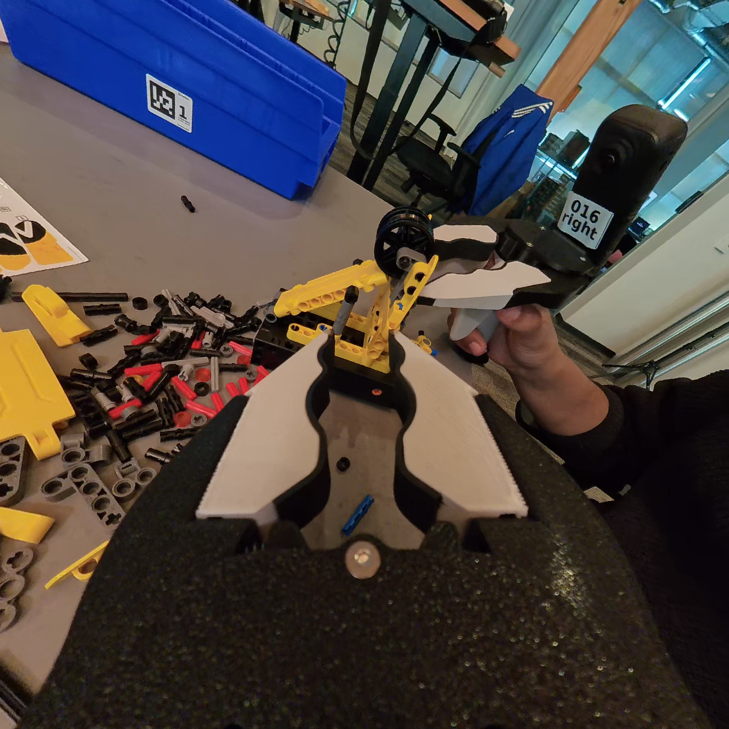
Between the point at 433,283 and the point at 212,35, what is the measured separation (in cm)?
28.5

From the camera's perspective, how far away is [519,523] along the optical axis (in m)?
0.062

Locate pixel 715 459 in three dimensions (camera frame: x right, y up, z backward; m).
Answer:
(0.279, -0.075, -0.243)

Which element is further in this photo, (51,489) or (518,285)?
(518,285)

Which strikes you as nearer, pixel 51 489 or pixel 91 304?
pixel 51 489

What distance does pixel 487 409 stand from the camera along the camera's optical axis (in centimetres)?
9.0

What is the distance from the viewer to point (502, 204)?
3934 millimetres

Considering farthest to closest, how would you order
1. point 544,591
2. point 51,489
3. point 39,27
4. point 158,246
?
point 39,27 > point 158,246 > point 51,489 > point 544,591

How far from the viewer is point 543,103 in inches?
66.44

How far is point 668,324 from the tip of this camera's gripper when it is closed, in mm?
3390

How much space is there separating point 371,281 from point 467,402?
9.6 cm

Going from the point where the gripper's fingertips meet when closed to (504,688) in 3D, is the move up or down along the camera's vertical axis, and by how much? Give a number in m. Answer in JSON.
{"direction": "down", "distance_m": 0.056}

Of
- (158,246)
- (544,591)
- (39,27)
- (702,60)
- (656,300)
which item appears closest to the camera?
(544,591)

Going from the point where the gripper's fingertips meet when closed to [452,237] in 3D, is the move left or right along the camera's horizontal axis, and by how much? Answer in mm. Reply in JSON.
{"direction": "right", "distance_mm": 62}

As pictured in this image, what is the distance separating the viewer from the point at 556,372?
1.046 feet

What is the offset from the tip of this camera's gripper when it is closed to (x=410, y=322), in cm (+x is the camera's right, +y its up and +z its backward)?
(4.8, 2.8, -16.3)

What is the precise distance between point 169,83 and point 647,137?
15.00 inches

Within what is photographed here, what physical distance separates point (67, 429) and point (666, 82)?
23.737 ft

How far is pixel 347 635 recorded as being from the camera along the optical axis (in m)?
0.043

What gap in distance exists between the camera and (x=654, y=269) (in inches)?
91.61

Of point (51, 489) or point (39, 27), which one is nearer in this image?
point (51, 489)

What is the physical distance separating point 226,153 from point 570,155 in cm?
637.4

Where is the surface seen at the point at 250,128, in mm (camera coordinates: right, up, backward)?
(-112, 233, -302)

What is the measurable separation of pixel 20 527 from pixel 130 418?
0.050 meters

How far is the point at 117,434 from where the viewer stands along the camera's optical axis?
0.137 metres

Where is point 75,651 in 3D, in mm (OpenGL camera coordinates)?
(-42, -42, -45)

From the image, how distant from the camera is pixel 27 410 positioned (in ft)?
0.400
